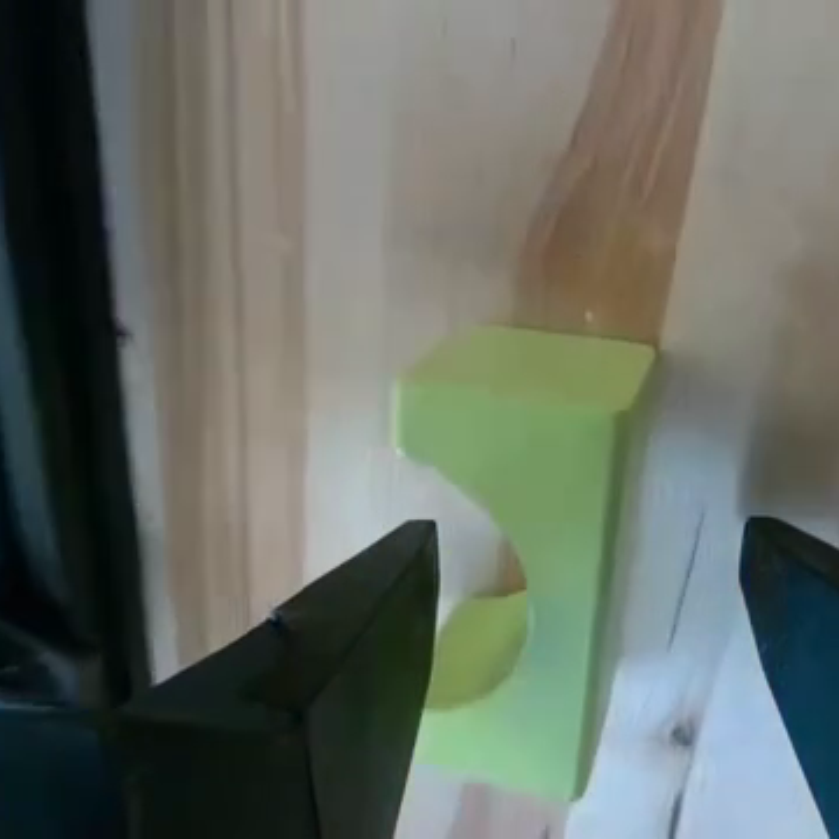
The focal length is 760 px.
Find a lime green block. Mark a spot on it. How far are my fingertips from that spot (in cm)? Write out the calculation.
Where the fingertips would meet: pixel (602, 558), depth ≈ 11.0 cm
Lime green block: pixel (518, 397), depth ≈ 8.8 cm
Forward = object depth - fingertip depth = 8.8 - 11.0 = -2.2 cm
Right of the fingertips ≈ -1.2 cm
Down from the fingertips ≈ -2.2 cm
Straight-line distance = √(forward² + right² + down²) = √((-2.2)² + (-1.2)² + (-2.2)²) = 3.3 cm
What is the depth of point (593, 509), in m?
0.090
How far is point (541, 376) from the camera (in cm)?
9.5
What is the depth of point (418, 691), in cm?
9.2
